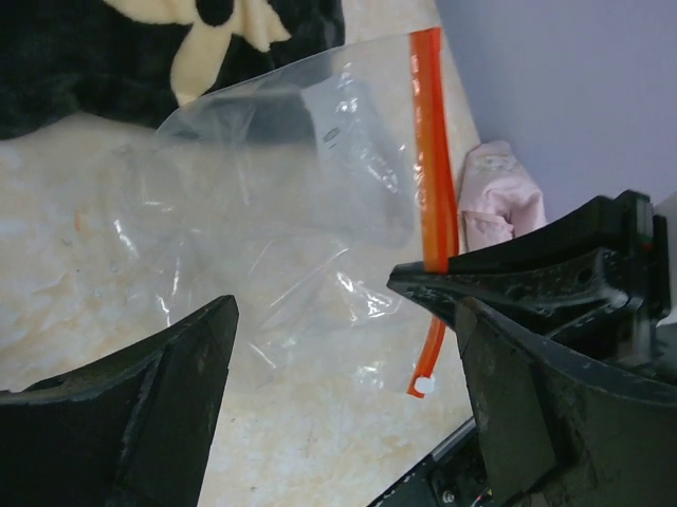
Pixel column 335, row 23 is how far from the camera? about 383 millimeters
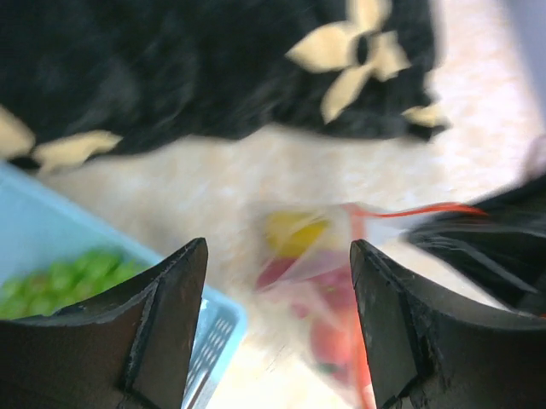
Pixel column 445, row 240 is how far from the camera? about 206 millimeters
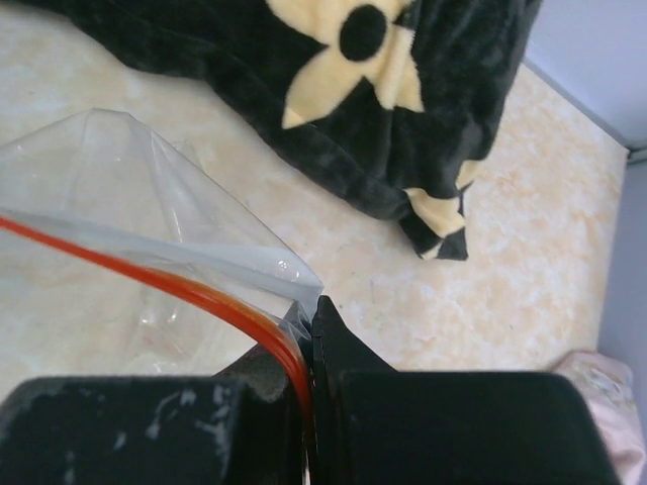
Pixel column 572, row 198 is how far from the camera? about 553 millimeters
